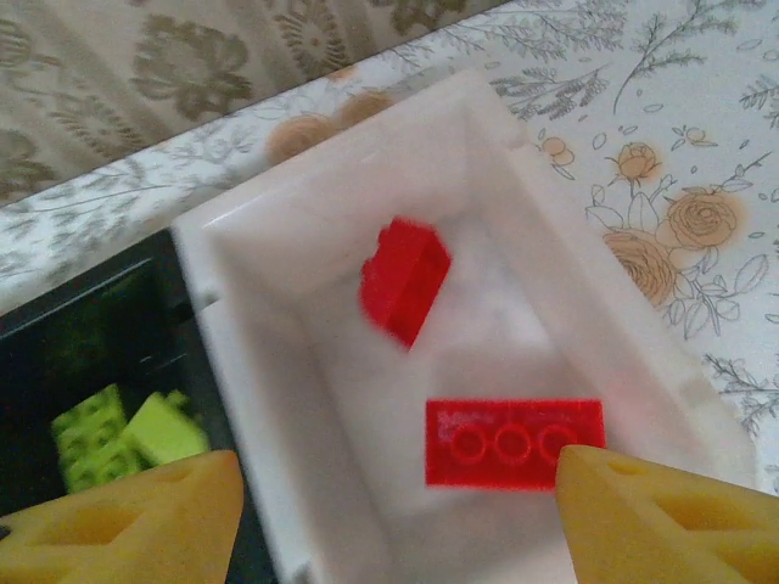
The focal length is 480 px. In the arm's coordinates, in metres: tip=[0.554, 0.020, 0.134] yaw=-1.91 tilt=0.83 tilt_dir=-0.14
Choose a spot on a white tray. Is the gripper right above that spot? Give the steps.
White tray: pixel (353, 128)
Where the gripper would land: (448, 474)
Error right in the image ~ -0.020 m
Error up in the image ~ 0.114 m
Image right, in the arm's axes = (cos(yaw), sin(yaw)) = (cos(-1.91), sin(-1.91)) = (-0.333, -0.943)
Image up, in the arm's axes = (-sin(yaw), cos(yaw)) = (0.943, -0.333)
Move = error right * image right + error up * image up = -0.020 * (-0.333, -0.943) + 0.114 * (0.943, -0.333) = (0.114, -0.019) m
Target = tip + move = (0.554, 0.020) + (0.114, -0.019) = (0.668, 0.001) m
Length of the move = sqrt(0.114**2 + (-0.019)**2) = 0.116 m
Lined up (within 0.02 m)? 0.116 >= 0.02, so no
